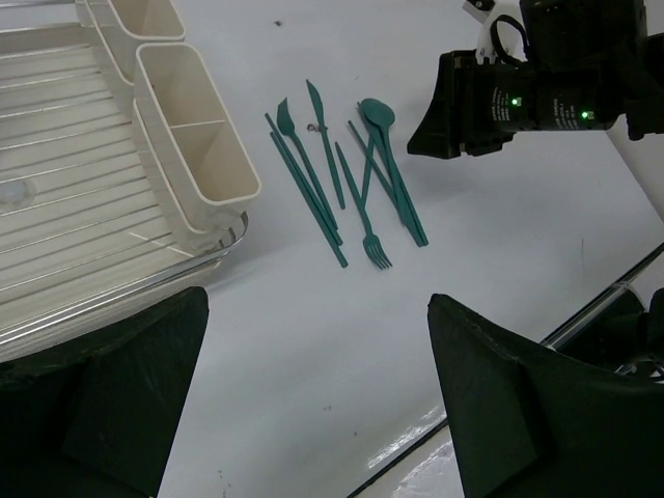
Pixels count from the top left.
In a coordinate system for this image where y increases upward, would the knife at 316,101 get a lower y value than the fork at 375,251?
Options: yes | no
no
If the gripper moves right in the camera's view, relative to the fork at 375,251 is it heading toward it or away from it?
Options: toward it | away from it
toward it
If the gripper must move toward the fork at 375,251, should it shift left or right in this view?
Options: left | right
right
